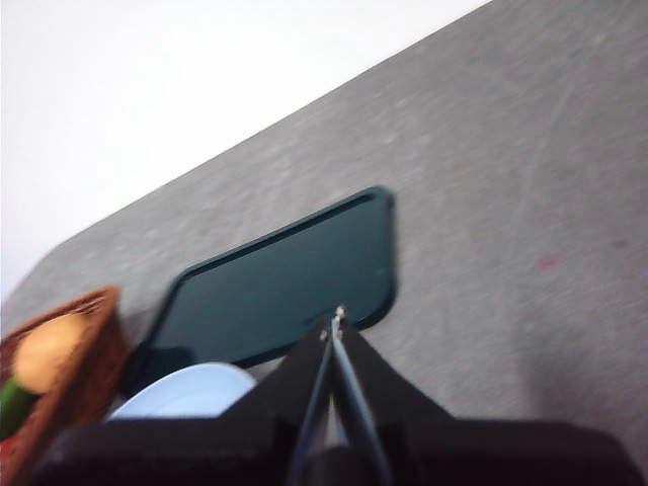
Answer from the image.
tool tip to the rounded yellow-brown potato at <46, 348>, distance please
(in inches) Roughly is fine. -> About 15 inches.
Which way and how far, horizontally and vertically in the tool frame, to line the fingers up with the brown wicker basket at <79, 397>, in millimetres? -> The gripper should go 205 millimetres to the left and 180 millimetres down.
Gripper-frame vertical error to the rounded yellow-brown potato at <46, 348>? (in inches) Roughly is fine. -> It's 6 inches down.
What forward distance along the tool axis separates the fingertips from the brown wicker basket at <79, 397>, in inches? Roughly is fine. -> The brown wicker basket at <79, 397>: 8 inches.
